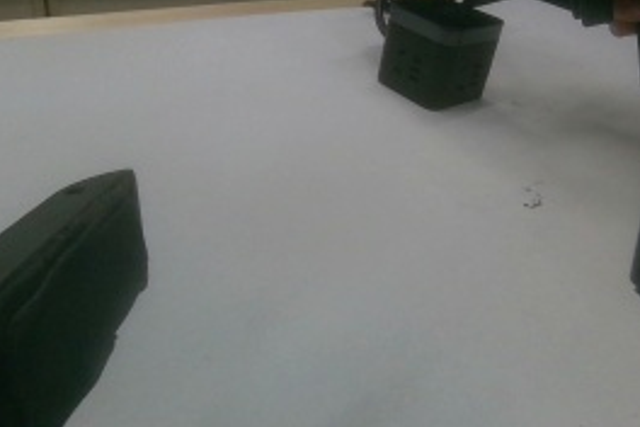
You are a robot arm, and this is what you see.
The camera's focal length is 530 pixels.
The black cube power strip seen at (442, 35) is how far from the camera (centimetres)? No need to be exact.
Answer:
32 cm
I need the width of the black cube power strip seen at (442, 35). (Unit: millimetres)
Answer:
71 mm
